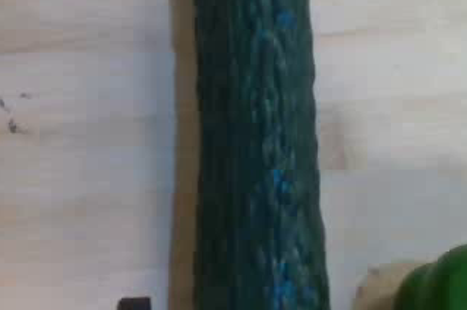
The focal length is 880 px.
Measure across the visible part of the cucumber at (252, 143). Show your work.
True span ≈ 3.4 cm
Edges: (201, 143), (316, 143)
Span in the image = 316 - 201 = 115 px
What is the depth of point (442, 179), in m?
0.294
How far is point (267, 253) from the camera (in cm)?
24.2
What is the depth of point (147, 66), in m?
0.287
